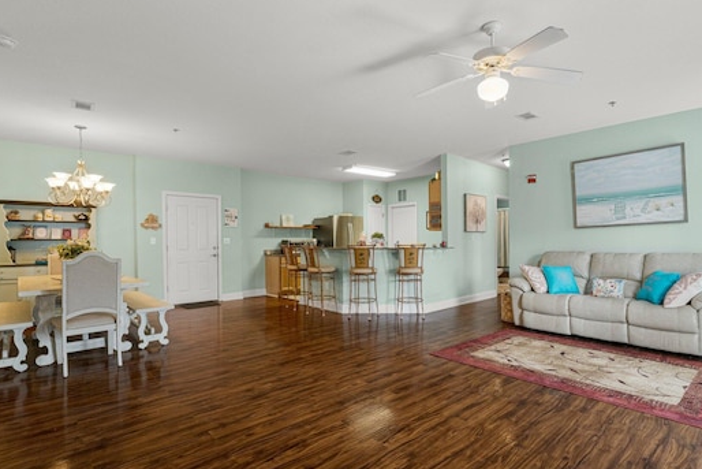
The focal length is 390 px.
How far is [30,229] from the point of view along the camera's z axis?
5970 mm

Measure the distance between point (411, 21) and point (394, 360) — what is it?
114 inches

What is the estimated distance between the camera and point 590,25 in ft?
8.76

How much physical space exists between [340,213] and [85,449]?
312 inches

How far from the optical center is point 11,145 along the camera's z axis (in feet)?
19.6

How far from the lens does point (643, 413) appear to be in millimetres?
2456

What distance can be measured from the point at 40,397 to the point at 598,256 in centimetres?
588

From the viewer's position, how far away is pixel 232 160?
7289mm

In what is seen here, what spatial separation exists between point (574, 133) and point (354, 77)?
3.51 m

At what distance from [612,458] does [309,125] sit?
4.47 meters

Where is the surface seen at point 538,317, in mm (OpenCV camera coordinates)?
(2338, 1037, 4634)

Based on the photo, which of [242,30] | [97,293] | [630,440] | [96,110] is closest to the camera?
[630,440]

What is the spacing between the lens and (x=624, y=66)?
128 inches

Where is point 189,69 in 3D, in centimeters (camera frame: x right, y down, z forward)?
(-137, -140, 345)

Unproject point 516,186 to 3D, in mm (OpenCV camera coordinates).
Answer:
(2592, -738, 5908)

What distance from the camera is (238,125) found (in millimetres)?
5071

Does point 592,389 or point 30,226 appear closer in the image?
point 592,389

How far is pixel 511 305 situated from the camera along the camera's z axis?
16.9 ft

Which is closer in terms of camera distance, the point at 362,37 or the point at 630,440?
the point at 630,440

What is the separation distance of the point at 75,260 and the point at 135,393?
1344 mm

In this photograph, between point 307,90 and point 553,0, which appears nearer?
point 553,0

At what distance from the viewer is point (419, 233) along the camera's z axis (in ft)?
30.1

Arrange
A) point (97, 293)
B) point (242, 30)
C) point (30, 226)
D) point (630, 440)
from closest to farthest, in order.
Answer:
point (630, 440) → point (242, 30) → point (97, 293) → point (30, 226)
